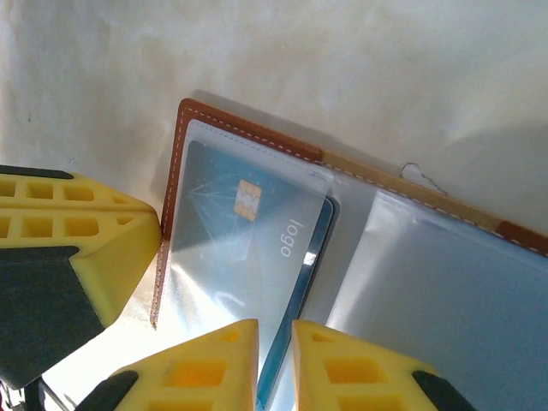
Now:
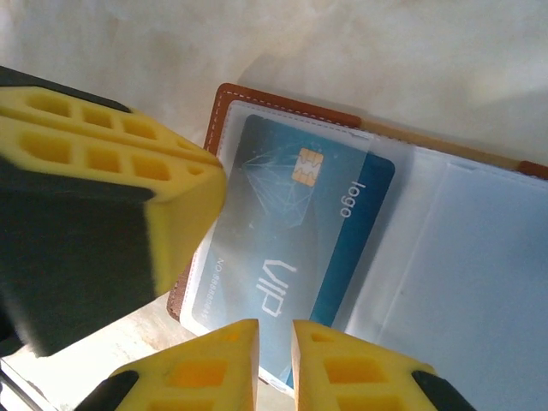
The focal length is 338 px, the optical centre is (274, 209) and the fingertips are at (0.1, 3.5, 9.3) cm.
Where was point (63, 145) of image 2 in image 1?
[5, 222]
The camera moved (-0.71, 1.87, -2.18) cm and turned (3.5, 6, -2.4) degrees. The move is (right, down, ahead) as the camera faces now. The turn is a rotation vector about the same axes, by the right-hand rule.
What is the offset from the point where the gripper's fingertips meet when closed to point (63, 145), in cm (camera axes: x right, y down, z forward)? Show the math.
Same point in image 1: (5, 222)
Lens distortion: small
With the camera's turn undone = (5, 222) rotated by (-3.5, -6, 2.4) degrees = (-60, 232)
Shift in x = -60 − 63 = -123 px
Pixels from centre = -60 − 274 = -334 px
Depth = (focal length × move right − pixels from centre × move ahead) ÷ shift = (338 × (-0.71) − (-334) × (-2.18)) ÷ (-123) = (-239.98 − 728.12) ÷ (-123) = -968.1 ÷ (-123) = 7.9 cm
Right of the camera = (x − centre x) × depth ÷ focal length = (63 − 274) × 7.9 ÷ 338 = -4.9 cm
Down from the camera = (y − centre y) × depth ÷ focal length = (145 − 209) × 7.9 ÷ 338 = -1.5 cm
From the fingertips = (right, down, depth) − fingertips = (-4.9, -1.5, 7.9) − (0.1, 3.5, 9.3) = (-5.0, -5.0, -1.4) cm
Between the fingers? no
